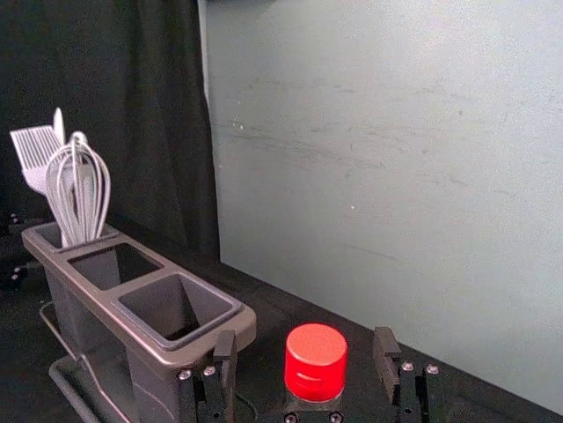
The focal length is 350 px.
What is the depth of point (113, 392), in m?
0.321
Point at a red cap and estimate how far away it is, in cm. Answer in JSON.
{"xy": [316, 352], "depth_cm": 16.0}
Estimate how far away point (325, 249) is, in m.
0.811
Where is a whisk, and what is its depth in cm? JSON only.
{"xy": [84, 198], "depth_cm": 28.0}
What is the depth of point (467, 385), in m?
0.349
